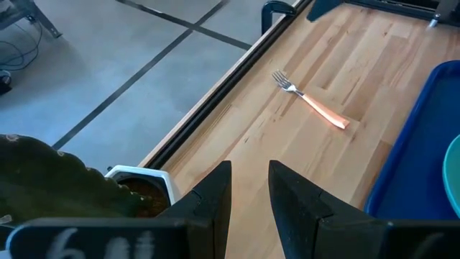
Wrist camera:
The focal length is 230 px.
[request] Which direction, right or left, do you sweep the potted cactus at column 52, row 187 to get it closer to the gripper, as the camera sees it?
[reply] right
[request] If the image were rotated 180 degrees, which side would the potted cactus be on, left or right?
[reply] right
